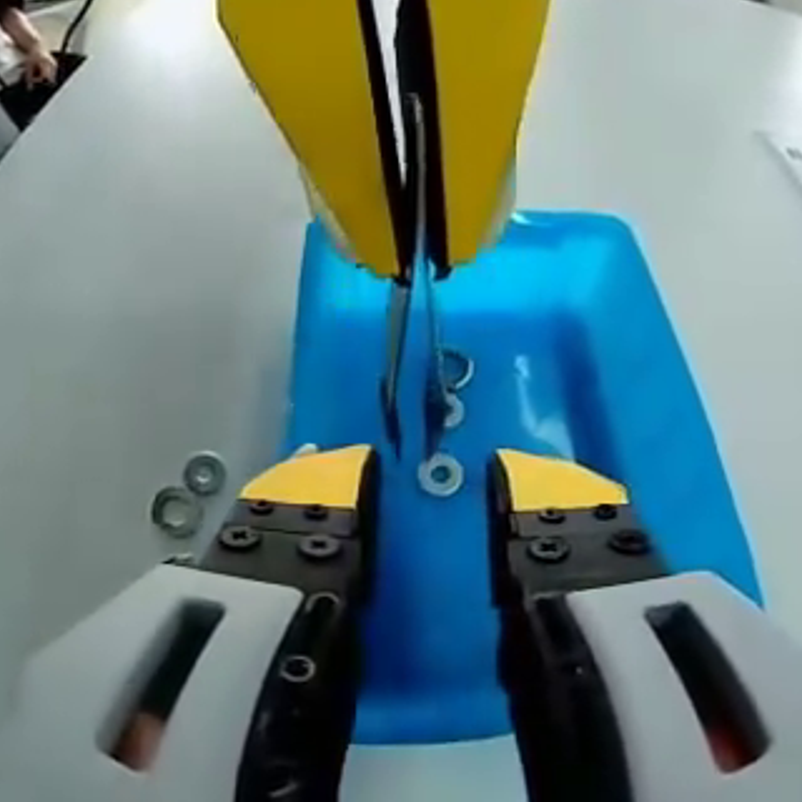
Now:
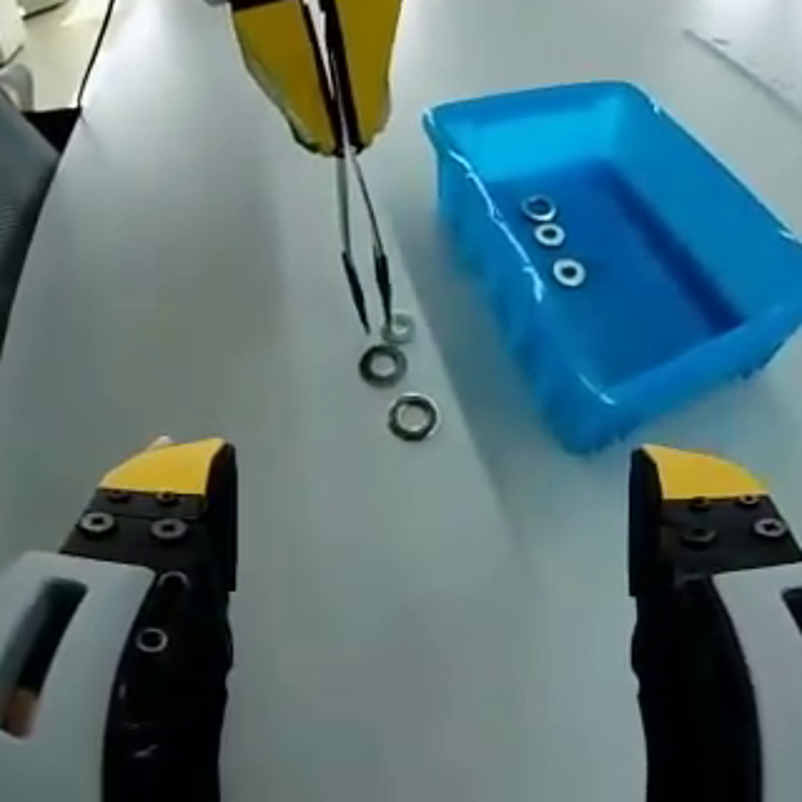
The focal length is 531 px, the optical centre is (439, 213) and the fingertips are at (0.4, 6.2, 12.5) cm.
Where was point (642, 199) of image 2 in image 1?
[596, 381]
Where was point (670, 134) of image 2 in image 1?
[648, 301]
